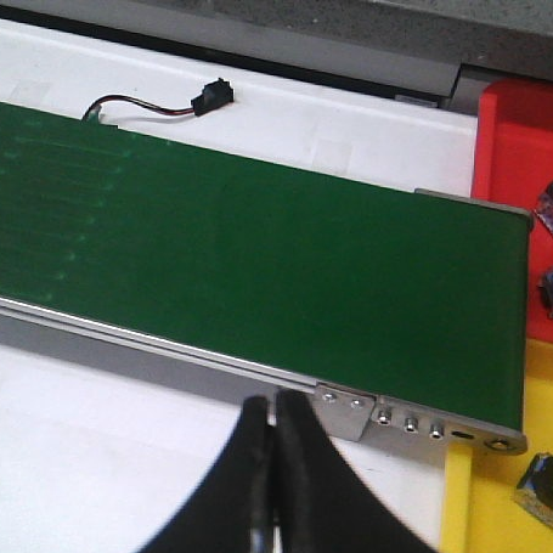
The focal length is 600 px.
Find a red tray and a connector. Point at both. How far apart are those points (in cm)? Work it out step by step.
Red tray: at (534, 124), depth ≈ 53.1 cm
Connector: at (215, 96), depth ≈ 53.9 cm
Gap across the image ≈ 28.2 cm
Depth gap = 53.9 - 53.1 = 0.8 cm
Total distance = √(gap across the image² + depth gap²) = √(28.2² + 0.8²) = 28.2 cm
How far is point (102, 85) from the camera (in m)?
0.56
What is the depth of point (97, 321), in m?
0.34
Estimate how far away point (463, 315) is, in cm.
35.0
